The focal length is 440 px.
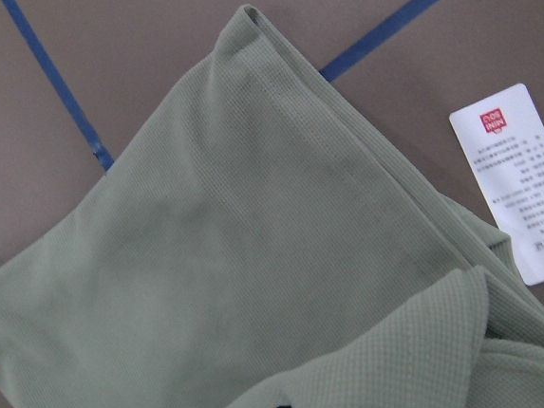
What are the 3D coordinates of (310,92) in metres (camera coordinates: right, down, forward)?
(0.023, -0.067, 0.262)

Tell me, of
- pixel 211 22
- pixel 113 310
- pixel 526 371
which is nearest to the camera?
pixel 526 371

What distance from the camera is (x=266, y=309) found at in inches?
10.82

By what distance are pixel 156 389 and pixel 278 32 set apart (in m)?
0.247

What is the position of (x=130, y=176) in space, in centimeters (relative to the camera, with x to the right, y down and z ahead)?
(-9.7, -1.9, 29.8)

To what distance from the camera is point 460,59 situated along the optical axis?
0.241 m

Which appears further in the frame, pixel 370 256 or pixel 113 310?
pixel 113 310

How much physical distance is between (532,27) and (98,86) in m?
0.268

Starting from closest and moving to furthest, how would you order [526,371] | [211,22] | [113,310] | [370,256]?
[526,371] → [370,256] → [211,22] → [113,310]

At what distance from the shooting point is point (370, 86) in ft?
0.833

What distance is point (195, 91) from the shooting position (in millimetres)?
282

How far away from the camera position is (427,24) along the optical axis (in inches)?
9.62

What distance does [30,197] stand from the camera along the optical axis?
32.2 centimetres

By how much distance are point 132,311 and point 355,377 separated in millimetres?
198

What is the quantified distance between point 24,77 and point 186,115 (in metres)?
0.137

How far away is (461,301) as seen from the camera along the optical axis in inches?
6.75

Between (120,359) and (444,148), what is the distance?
254 millimetres

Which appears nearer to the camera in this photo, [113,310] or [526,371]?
[526,371]

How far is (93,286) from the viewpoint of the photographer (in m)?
0.311

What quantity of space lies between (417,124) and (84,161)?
0.734ft

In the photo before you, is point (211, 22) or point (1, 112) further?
point (1, 112)

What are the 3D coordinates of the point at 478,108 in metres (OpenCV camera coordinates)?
(0.113, -0.052, 0.240)

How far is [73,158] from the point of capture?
0.311m
